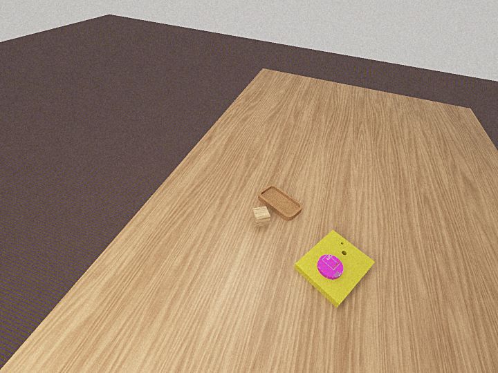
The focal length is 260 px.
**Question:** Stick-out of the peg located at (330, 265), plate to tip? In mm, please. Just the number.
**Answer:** 9

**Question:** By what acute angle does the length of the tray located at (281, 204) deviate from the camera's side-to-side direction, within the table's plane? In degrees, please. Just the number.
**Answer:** 45

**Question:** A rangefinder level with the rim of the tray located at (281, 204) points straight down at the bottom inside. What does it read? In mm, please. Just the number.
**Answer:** 8

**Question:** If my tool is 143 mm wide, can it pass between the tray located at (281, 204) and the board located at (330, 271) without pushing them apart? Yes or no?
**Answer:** no

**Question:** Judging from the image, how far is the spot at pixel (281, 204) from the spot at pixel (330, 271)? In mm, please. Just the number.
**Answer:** 195

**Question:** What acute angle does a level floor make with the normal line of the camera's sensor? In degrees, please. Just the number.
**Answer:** 44

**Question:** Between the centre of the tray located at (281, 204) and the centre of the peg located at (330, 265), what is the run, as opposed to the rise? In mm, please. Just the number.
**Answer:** 191

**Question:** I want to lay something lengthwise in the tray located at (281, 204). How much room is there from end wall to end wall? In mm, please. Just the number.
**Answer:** 91

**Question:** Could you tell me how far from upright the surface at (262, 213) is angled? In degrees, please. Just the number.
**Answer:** 89

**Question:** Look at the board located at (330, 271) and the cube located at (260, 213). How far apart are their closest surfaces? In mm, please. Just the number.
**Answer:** 103

